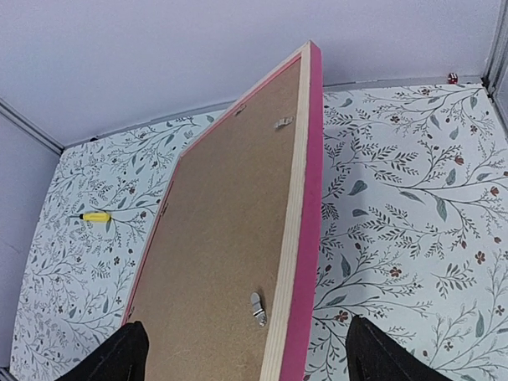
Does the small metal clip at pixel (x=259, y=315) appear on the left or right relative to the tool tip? Right
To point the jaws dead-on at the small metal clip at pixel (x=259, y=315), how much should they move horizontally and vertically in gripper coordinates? Right 1.0 centimeters and down 5.0 centimeters
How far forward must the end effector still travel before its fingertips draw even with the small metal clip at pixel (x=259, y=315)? Approximately 5.4 centimeters
